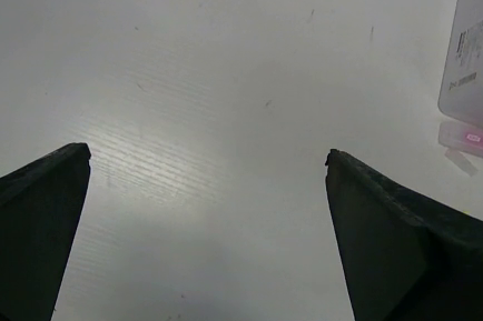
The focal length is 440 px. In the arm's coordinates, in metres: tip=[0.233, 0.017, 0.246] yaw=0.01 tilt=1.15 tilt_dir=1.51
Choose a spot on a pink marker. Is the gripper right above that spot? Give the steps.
Pink marker: pixel (465, 138)
Where the gripper would land: (176, 198)
Gap right in the picture ≈ 0.269 m
Gap up in the picture ≈ 0.058 m
Picture right, in the arm's axes = (cos(yaw), sin(yaw)) = (cos(0.01), sin(0.01)) = (1.000, 0.010)
Picture up, in the arm's axes = (-sin(yaw), cos(yaw)) = (-0.010, 1.000)
Move = gap right × picture right + gap up × picture up = 0.269 × (1.000, 0.010) + 0.058 × (-0.010, 1.000) = (0.268, 0.061) m
Goal = tip + move = (0.233, 0.017) + (0.268, 0.061) = (0.501, 0.078) m
Length of the move = √(0.268² + 0.061²) = 0.275 m
Lined up (within 0.02 m)? 0.275 ≥ 0.02, so no
